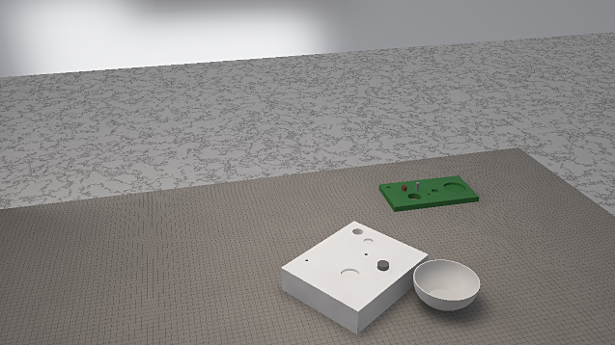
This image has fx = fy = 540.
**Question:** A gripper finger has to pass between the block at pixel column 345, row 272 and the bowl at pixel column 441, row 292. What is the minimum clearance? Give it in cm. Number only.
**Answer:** 0.5

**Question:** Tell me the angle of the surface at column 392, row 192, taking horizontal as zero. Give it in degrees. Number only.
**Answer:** 2

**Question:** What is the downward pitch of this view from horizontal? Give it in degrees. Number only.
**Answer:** 27

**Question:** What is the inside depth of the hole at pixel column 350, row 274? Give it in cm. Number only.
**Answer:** 0.4

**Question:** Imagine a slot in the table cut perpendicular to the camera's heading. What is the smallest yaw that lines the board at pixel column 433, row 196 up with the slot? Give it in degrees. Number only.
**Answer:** 12

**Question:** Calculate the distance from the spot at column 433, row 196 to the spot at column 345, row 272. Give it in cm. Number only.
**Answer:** 33.6

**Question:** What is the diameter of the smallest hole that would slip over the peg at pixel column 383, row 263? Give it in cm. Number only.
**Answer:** 1.7

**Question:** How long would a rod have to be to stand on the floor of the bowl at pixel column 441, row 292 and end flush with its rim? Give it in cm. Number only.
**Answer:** 3.9

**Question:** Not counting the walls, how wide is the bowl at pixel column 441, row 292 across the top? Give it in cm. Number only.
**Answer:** 9.2

